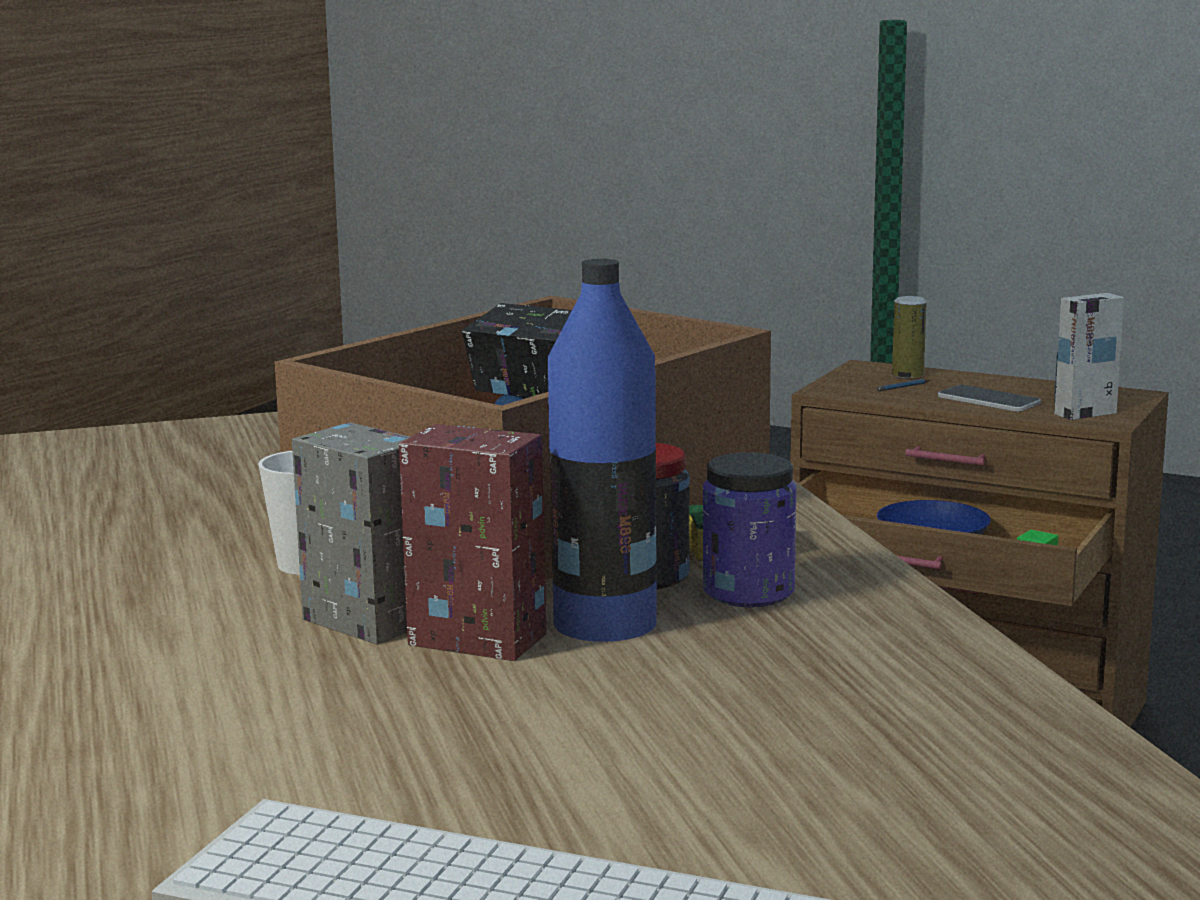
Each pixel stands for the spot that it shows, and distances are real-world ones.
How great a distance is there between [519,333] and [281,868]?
2.586 ft

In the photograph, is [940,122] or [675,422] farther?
[940,122]

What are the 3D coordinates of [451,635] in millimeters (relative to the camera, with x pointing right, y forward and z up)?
(-122, 1534, -152)

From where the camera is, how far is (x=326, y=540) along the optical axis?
5.142 feet

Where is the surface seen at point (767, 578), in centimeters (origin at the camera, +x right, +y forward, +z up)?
(14.5, 161.6, -11.1)

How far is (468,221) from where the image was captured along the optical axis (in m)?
5.205

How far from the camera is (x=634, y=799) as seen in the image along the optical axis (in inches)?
50.37

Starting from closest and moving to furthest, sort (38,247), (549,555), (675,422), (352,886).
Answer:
(352,886) < (549,555) < (675,422) < (38,247)

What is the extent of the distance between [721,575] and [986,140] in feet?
10.100

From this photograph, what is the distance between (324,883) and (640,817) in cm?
22.6

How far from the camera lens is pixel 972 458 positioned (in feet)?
9.496

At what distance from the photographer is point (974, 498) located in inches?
119.01

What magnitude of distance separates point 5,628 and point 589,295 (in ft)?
1.902

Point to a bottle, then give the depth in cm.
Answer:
(602, 466), 151.3 cm

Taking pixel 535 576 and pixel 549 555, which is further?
pixel 549 555

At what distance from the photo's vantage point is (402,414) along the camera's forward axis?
1700 mm

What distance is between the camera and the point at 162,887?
1144 mm

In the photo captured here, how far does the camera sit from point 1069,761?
132.7cm
